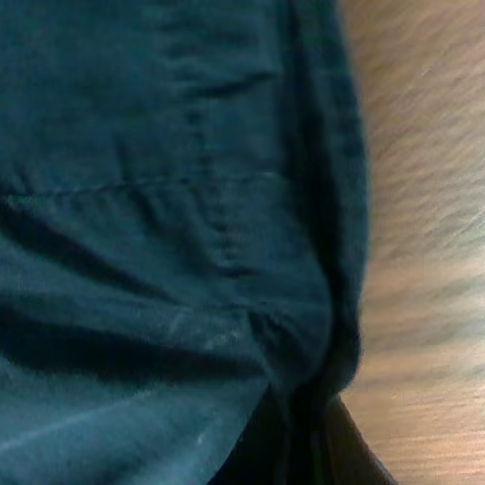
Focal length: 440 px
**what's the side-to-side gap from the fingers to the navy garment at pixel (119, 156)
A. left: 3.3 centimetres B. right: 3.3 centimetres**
A.

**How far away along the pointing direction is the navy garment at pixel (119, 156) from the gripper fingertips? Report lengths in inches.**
0.3 inches

